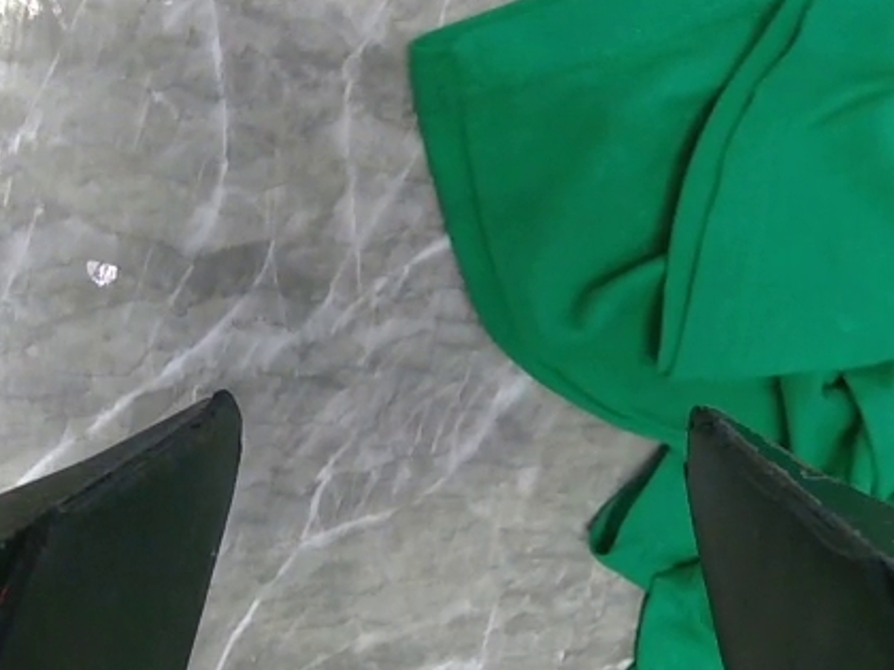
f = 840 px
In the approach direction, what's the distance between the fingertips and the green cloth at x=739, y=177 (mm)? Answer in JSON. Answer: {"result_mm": 121}
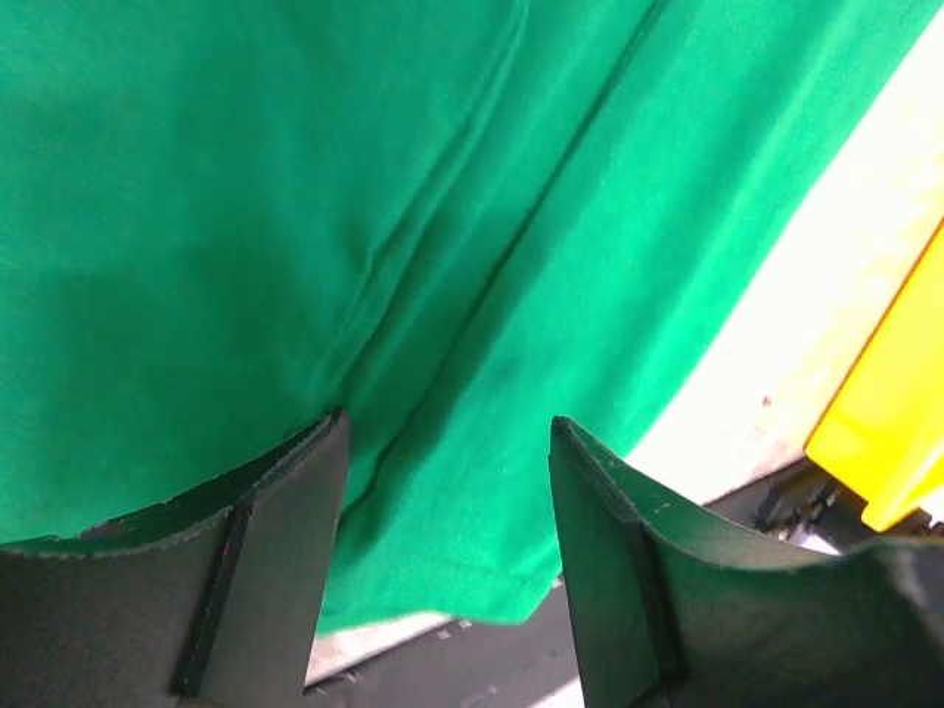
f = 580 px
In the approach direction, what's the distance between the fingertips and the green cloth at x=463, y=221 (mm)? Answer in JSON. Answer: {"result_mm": 32}
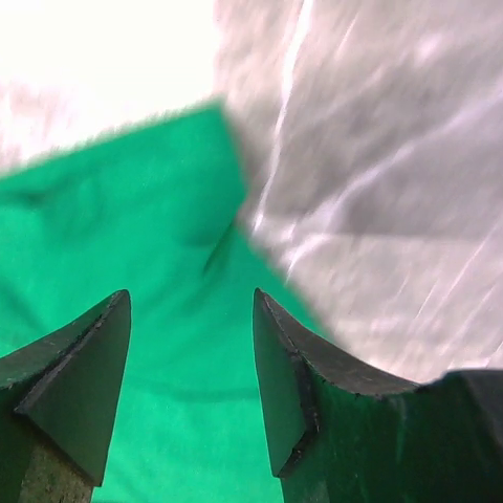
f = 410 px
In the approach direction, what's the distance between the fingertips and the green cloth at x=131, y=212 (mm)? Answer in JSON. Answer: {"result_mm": 49}
